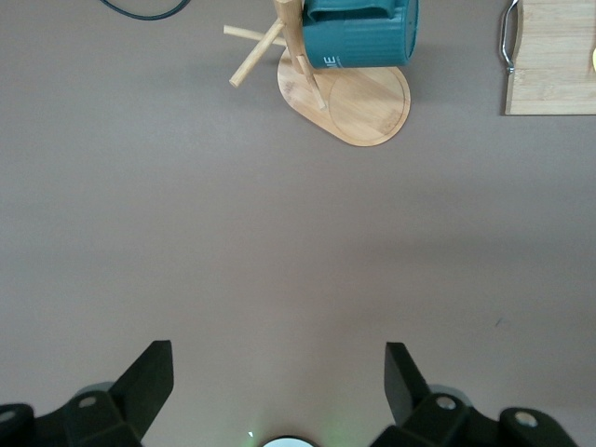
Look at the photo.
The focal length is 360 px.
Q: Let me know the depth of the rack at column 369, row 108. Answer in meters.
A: 0.570 m
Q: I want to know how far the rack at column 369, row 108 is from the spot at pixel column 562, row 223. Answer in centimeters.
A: 38.1 cm
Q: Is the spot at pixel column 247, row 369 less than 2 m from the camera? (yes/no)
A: yes
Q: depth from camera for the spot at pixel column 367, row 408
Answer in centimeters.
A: 69.1 cm
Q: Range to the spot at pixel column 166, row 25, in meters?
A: 0.567 m
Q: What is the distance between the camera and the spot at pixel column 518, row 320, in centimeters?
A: 64.1 cm
